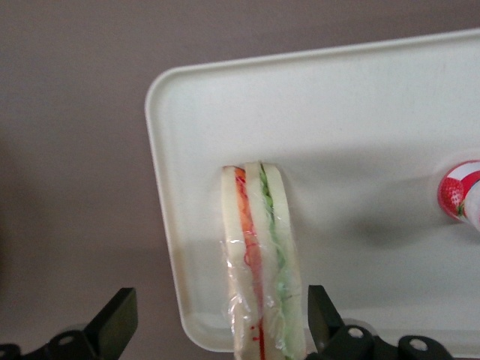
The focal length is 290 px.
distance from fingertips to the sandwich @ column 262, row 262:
0.031 m
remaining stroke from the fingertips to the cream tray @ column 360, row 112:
0.077 m
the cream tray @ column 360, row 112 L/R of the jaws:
right
